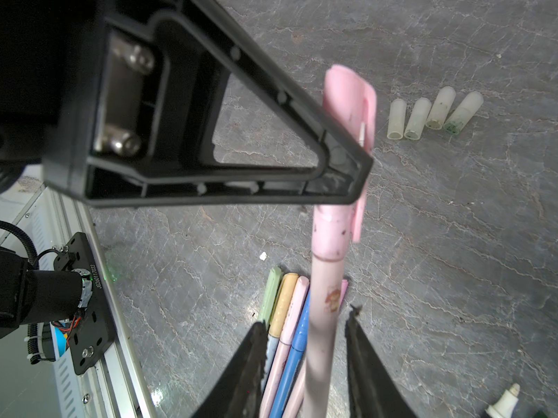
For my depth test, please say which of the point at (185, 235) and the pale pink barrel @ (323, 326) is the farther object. The point at (185, 235) is further away.
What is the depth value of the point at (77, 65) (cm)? Depth: 6.5 cm.
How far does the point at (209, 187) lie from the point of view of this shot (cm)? Approximately 7.6 cm.
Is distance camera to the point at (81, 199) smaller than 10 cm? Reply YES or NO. YES
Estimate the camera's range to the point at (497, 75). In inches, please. Estimated at 7.9 in.
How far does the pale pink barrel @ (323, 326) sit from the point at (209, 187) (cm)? They're about 6.2 cm apart.
